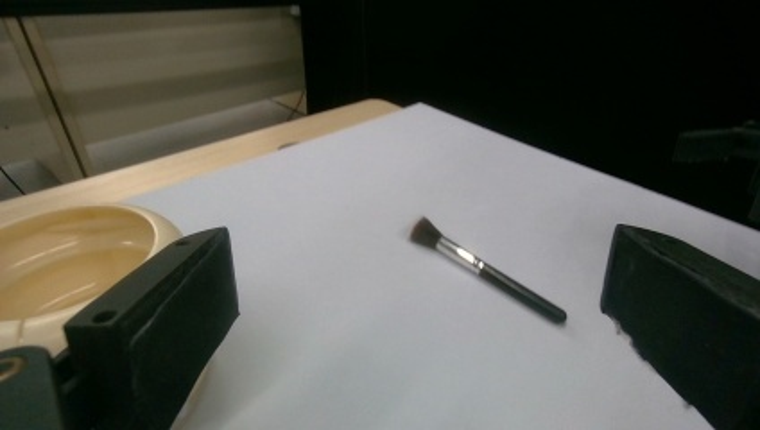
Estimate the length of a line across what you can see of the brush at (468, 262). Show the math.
Physical span ≈ 14.1 cm
Opposite edges: (415, 226), (559, 323)
Apparent span = sqrt((559 - 415)^2 + (323 - 226)^2) = 174 px
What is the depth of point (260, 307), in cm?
28.4
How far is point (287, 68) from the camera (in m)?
1.799
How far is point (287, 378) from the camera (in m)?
0.240
